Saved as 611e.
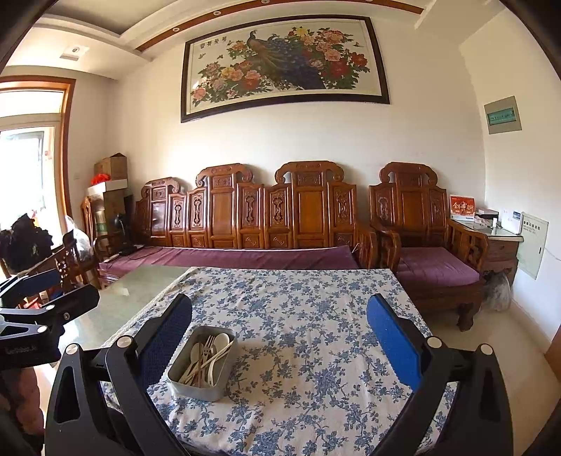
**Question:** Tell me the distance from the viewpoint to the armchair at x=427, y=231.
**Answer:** 1.40 m

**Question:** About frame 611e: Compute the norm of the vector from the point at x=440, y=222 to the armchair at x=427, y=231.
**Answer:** 0.15 m

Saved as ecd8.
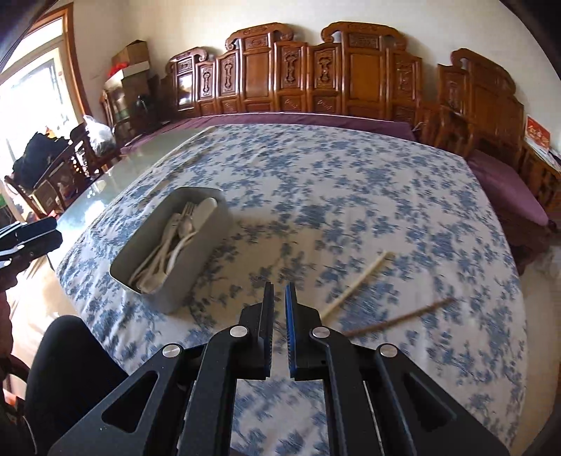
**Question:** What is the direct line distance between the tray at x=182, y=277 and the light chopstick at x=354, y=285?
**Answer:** 0.22 m

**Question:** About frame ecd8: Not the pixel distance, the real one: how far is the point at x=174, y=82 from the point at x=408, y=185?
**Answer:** 2.02 m

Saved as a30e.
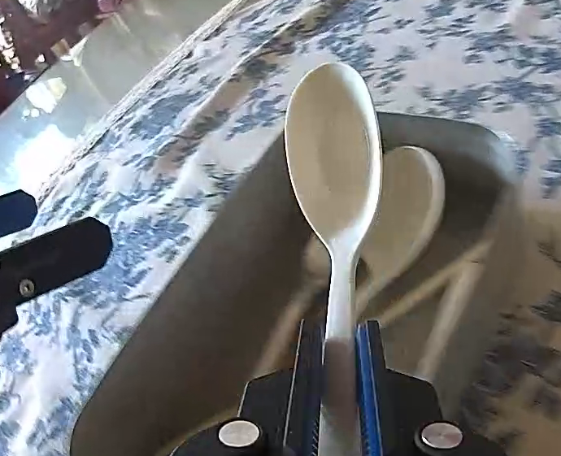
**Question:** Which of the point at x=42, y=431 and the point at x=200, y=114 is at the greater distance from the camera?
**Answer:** The point at x=200, y=114

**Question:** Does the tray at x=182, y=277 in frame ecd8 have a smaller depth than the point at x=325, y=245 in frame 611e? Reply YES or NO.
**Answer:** YES

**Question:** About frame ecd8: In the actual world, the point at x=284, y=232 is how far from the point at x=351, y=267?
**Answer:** 0.12 m

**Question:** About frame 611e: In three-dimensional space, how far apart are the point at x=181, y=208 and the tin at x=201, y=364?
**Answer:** 1.63 m

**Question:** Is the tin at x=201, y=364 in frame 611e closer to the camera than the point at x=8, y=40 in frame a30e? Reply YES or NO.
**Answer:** YES

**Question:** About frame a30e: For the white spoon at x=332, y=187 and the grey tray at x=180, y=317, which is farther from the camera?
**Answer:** The grey tray

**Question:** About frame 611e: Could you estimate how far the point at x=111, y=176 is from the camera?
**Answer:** 1.70 m

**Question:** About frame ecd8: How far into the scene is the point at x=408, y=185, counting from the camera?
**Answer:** 0.40 m

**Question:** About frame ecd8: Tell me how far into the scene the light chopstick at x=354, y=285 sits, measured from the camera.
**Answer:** 0.26 m

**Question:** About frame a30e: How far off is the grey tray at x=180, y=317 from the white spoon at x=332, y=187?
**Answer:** 0.10 m

